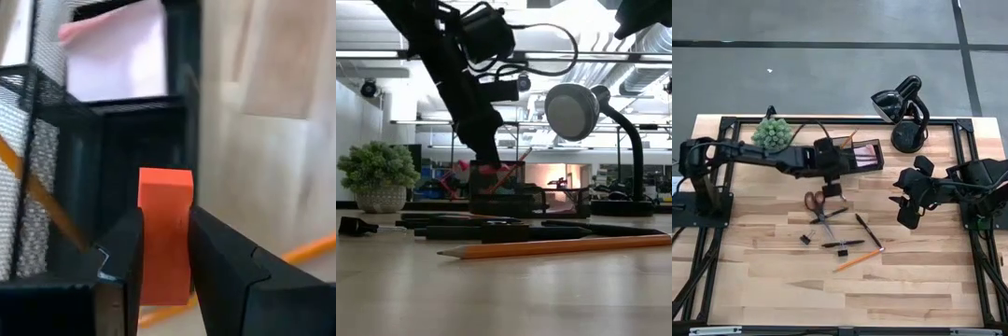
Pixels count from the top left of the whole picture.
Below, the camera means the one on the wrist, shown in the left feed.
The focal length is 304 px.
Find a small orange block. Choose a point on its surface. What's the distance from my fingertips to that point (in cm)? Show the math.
Where the fingertips would meet: at (172, 223), depth ≈ 11.0 cm
Small orange block: at (164, 229), depth ≈ 9.9 cm
Forward = object depth - fingertip depth = 9.9 - 11.0 = -1.1 cm
Right of the fingertips ≈ -0.3 cm
Down from the fingertips ≈ 0.0 cm
Total distance = √(forward² + right² + down²) = √((-1.1)² + (-0.3)² + 0.0²) = 1.1 cm
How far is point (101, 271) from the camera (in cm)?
6.2
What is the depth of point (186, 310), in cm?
18.2
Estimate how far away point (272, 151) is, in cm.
17.9
